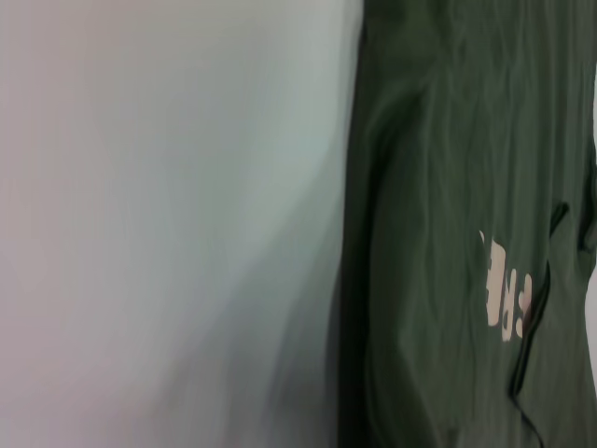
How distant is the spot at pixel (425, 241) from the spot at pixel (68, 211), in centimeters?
Roughly 15.9 cm in a straight line.
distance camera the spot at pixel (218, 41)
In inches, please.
Somewhere near 6.5 in.
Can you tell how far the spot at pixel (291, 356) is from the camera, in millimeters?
Depth: 194 mm.
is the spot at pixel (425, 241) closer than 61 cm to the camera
Yes.
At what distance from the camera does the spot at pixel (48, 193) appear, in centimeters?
The camera is 12.5 cm from the spot at pixel (48, 193).
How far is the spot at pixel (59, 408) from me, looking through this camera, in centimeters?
Close to 12.7 cm.
